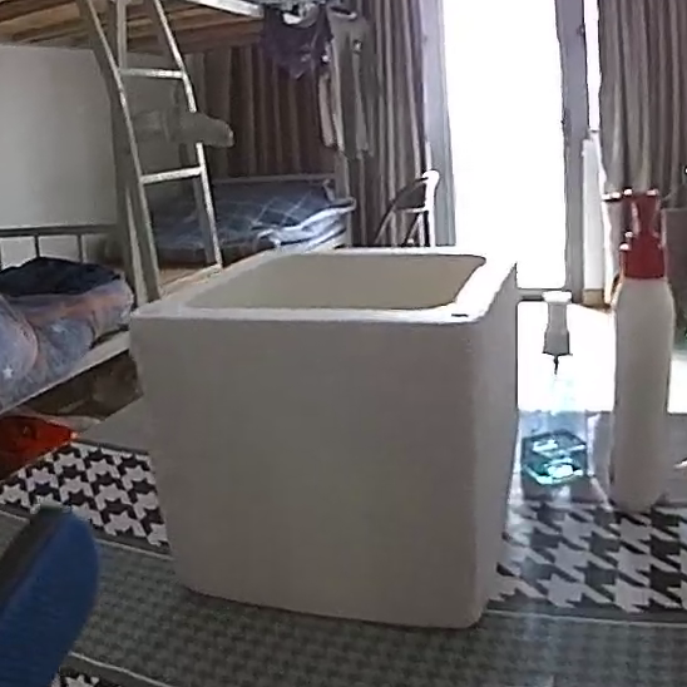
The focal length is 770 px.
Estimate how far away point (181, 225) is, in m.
3.448
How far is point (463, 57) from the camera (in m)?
3.967
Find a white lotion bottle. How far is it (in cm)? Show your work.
Location: (645, 309)
Endpoints: (637, 512), (647, 191)
Apparent size = √((647 - 637)² + (512 - 191)²) = 321 px
Physical size ≈ 19.9 cm
Depth = focal length × physical size / apparent size = 770 × 19.9 / 321 = 47.7 cm
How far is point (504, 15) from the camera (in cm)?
387.7
